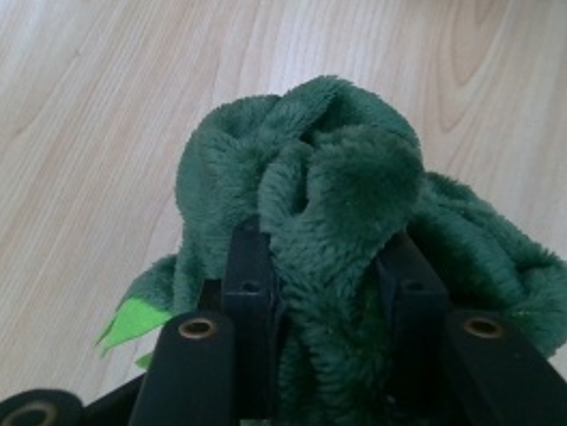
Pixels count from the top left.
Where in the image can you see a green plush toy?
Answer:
(327, 186)
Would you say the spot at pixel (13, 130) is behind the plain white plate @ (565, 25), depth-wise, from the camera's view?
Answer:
Not in view
